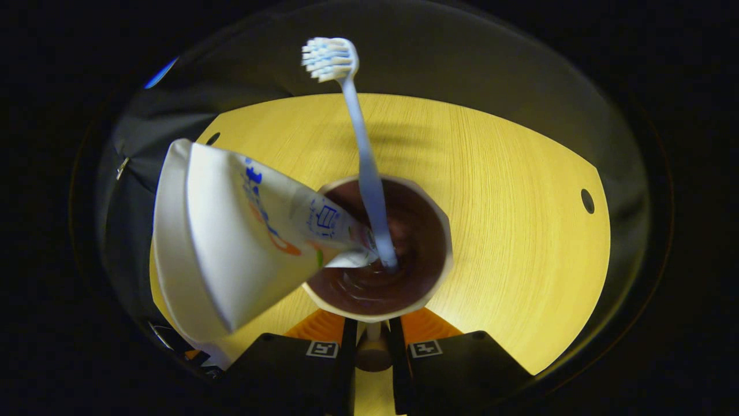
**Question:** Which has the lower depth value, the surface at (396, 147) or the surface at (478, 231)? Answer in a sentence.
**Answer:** That's the surface at (478, 231).

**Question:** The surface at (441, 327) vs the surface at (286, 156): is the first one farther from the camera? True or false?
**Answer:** false

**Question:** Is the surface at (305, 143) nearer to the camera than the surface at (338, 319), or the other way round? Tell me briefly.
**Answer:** Should be the surface at (338, 319).

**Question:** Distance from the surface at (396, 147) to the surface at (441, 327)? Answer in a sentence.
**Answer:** My estimate is 22.0 cm.

